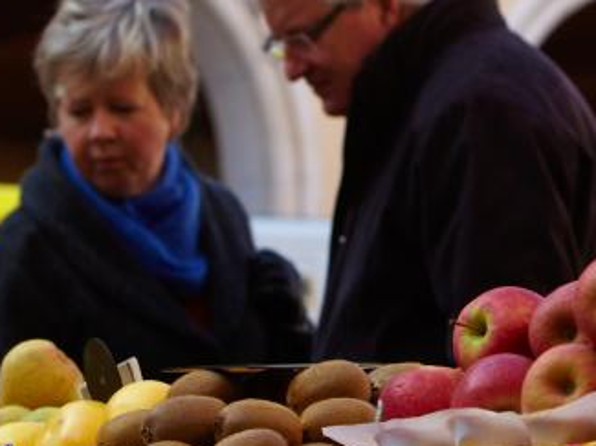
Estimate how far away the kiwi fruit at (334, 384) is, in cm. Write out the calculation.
Edges: (285, 397), (371, 381)
Real size ≈ 9.4 cm
Size in pixels = sqrt((371 - 285)^2 + (397 - 381)^2) = 87 px
Focal length ≈ 3260 px
Depth = focal length * real size / size in pixels = 3260 * 9.4 / 87 = 352.2 cm
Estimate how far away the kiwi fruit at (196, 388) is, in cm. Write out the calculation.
Edges: (169, 385), (234, 391)
Real size ≈ 7.2 cm
Size in pixels = sqrt((234 - 169)^2 + (391 - 385)^2) = 65 px
Depth = focal length * real size / size in pixels = 3260 * 7.2 / 65 = 361.1 cm
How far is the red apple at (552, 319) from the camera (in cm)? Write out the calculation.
Edges: (575, 280), (534, 357)
Real size ≈ 8.6 cm
Size in pixels = sqrt((575 - 534)^2 + (357 - 280)^2) = 87 px
Depth = focal length * real size / size in pixels = 3260 * 8.6 / 87 = 322.3 cm
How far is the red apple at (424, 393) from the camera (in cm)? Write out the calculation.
Edges: (379, 395), (457, 387)
Real size ≈ 8.0 cm
Size in pixels = sqrt((457 - 379)^2 + (395 - 387)^2) = 78 px
Depth = focal length * real size / size in pixels = 3260 * 8.0 / 78 = 334.4 cm
